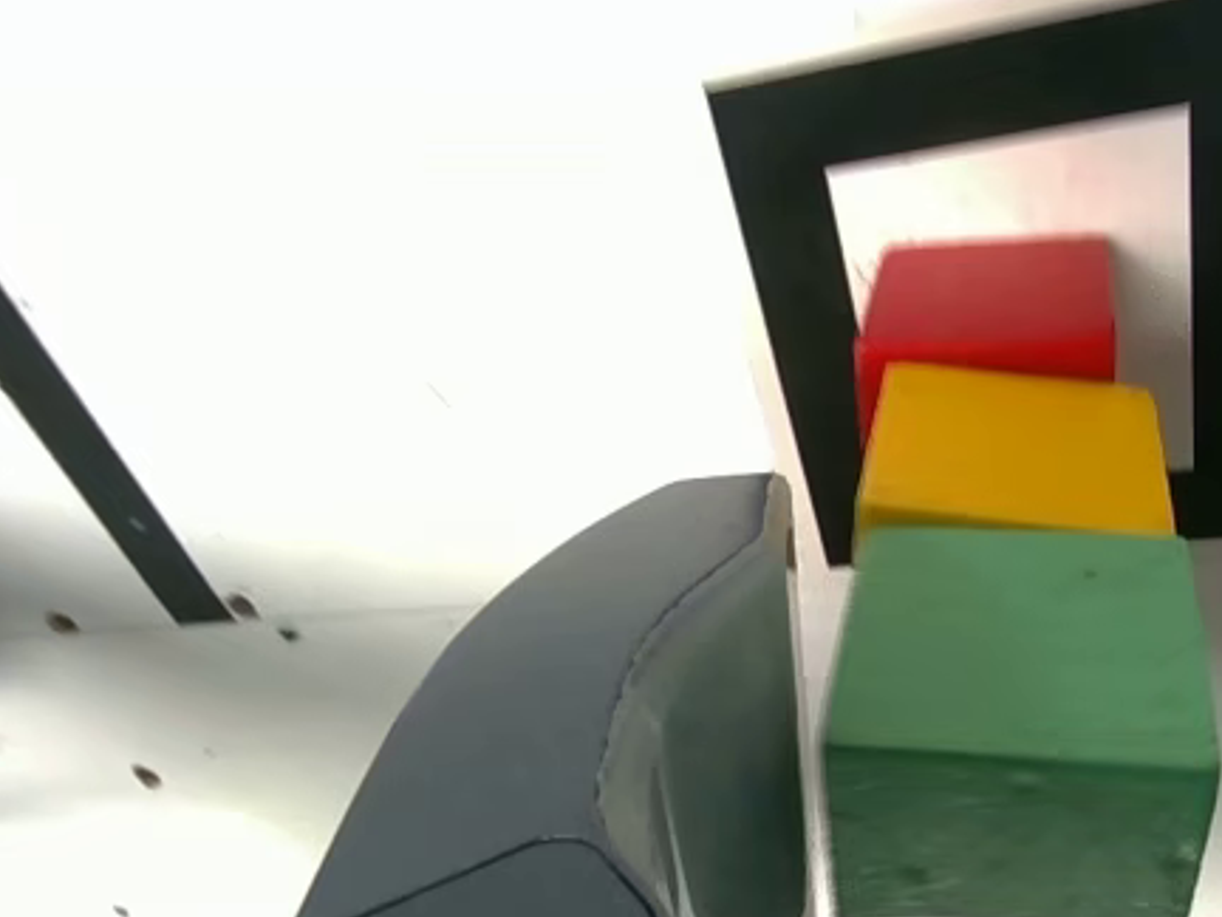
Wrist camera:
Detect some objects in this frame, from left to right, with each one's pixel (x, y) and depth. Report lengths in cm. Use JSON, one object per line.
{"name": "yellow block", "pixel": [949, 445], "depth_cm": 15.3}
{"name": "red block", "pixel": [1033, 307], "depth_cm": 17.5}

